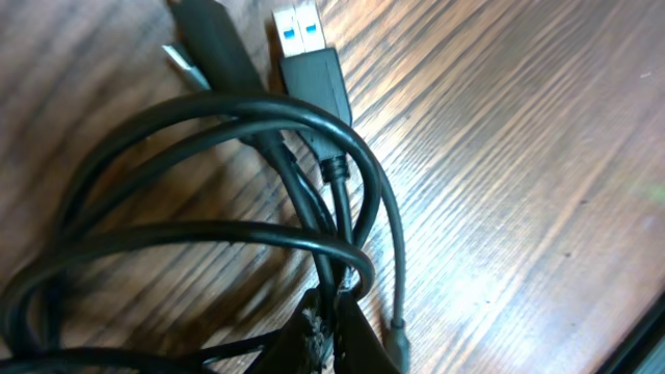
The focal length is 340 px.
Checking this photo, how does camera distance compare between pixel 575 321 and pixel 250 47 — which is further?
pixel 575 321

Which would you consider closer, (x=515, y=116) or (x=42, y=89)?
(x=42, y=89)

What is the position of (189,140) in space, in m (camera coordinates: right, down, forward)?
(-0.035, -0.011, 0.081)

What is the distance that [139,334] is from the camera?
0.110 metres

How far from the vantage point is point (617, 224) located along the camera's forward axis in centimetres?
22.1

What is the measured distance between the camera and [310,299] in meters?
0.084

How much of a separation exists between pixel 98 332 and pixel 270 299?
0.055 m

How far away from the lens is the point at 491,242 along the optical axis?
0.562 feet

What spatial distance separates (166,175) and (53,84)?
33 mm

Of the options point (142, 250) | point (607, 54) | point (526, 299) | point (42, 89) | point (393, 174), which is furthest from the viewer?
point (526, 299)

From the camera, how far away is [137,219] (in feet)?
0.321

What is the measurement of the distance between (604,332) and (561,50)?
248mm

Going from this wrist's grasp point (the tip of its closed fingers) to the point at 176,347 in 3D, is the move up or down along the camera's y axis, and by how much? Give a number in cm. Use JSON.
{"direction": "down", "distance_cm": 2.2}

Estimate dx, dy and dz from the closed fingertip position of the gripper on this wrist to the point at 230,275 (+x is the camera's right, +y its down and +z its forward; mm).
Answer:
(-35, -3, 21)

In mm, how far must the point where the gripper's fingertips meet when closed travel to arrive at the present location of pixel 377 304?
63

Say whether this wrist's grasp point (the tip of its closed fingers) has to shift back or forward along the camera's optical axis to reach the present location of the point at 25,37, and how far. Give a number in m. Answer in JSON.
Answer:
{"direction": "back", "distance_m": 0.020}

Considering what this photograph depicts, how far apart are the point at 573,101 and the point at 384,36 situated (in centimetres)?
11.1

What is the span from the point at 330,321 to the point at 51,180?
8.2 centimetres

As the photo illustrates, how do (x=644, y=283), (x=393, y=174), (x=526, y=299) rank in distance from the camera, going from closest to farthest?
1. (x=393, y=174)
2. (x=526, y=299)
3. (x=644, y=283)

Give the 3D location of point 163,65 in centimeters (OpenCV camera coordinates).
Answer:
(-4.4, -3.2, 8.8)

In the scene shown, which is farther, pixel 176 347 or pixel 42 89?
pixel 176 347

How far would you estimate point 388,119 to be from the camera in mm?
122

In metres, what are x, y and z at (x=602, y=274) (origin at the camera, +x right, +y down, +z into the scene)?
(0.190, 0.062, 0.236)

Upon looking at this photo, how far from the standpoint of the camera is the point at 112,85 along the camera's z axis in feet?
0.278

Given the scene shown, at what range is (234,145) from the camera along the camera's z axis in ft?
0.335

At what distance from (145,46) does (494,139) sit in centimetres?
13.4

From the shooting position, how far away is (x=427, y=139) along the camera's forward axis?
13.2 cm
